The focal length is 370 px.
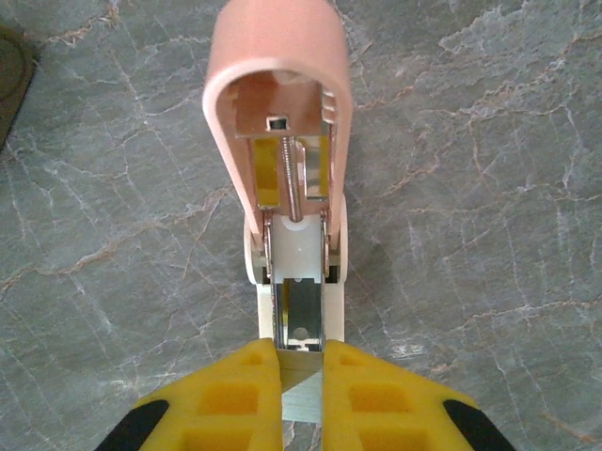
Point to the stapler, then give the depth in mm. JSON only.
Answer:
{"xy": [281, 85], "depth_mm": 55}

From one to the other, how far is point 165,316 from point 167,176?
48mm

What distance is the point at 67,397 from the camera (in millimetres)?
132

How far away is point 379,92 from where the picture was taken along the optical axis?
113 millimetres

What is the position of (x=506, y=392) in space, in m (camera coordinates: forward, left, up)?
(0.127, -0.070, -0.059)

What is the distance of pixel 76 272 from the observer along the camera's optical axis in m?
0.12

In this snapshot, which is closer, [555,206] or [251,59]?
[251,59]

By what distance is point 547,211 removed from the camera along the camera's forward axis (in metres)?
0.12

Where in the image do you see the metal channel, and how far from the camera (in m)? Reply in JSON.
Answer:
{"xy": [303, 305], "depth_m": 0.106}

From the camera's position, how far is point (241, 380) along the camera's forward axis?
0.232 ft

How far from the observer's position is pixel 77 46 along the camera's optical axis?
0.373ft

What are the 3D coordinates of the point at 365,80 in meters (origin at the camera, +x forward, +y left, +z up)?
(0.113, -0.019, 0.044)

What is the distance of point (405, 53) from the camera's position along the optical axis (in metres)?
0.11

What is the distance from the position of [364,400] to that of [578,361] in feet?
0.33

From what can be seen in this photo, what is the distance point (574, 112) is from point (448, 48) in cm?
4.4

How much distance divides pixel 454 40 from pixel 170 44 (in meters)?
0.09

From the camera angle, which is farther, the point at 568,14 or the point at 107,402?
the point at 107,402

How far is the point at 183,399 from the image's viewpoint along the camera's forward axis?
0.210 ft

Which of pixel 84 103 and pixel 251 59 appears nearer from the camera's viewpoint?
pixel 251 59
